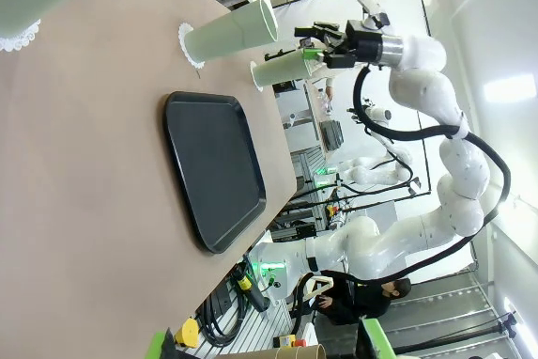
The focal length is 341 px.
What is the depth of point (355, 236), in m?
0.959
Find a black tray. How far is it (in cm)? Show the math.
Location: (215, 169)
Edge pixels: (196, 93), (237, 237)
Size in the image = √((237 - 196)² + (237 - 93)²) = 150 px
Actual size ≈ 26.8 cm
Distance = focal length × actual size / size in the image = 341 × 26.8 / 150 = 60.9 cm
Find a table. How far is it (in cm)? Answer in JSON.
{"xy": [71, 245], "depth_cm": 26.9}
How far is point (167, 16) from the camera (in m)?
0.513
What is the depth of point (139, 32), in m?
0.424
